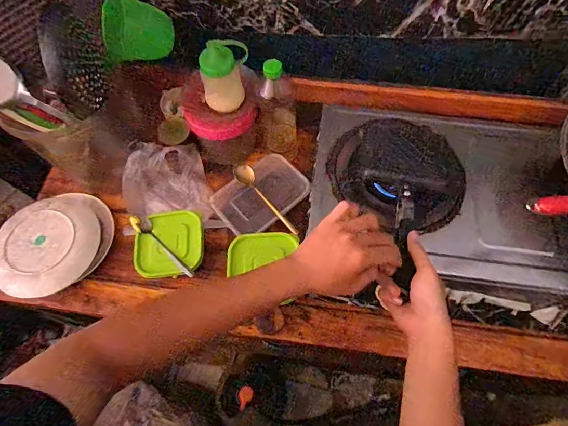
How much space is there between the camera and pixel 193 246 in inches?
25.51

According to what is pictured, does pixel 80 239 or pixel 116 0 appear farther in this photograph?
pixel 80 239

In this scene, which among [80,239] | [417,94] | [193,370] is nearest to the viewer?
[80,239]

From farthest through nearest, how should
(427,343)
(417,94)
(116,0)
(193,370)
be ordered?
(193,370) > (417,94) > (116,0) > (427,343)

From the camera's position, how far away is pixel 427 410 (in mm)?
407

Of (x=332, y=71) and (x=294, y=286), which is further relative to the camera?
(x=332, y=71)

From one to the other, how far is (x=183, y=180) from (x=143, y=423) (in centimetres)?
83.4

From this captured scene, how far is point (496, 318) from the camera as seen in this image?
0.613 metres

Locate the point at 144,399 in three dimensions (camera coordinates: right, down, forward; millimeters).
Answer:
(-443, 590, 1129)

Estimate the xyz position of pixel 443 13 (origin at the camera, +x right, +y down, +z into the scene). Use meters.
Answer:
(0.302, -0.377, 0.673)

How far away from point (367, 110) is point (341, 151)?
13.5 cm

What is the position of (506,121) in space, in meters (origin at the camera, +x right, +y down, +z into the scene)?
(0.439, -0.179, 0.699)

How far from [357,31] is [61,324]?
32.42 inches

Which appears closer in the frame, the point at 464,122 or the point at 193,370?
the point at 464,122

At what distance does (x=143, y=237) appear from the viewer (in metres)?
0.665

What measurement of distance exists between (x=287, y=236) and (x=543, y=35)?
0.643 m

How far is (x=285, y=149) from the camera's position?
775mm

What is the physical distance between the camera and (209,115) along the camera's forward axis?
70.3cm

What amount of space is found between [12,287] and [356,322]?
2.117 feet

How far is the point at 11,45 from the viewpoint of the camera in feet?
2.019

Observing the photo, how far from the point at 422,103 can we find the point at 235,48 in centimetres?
40.6

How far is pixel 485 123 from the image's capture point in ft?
2.349

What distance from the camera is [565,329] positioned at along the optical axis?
0.601 meters
